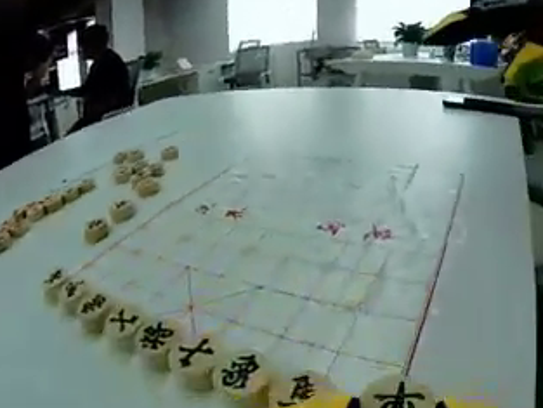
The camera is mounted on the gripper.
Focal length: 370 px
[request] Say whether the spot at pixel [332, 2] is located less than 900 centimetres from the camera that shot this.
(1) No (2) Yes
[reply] (2) Yes
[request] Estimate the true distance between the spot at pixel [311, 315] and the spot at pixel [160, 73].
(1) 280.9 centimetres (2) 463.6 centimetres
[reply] (2) 463.6 centimetres
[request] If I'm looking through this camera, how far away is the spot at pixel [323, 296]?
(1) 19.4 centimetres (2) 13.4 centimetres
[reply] (1) 19.4 centimetres
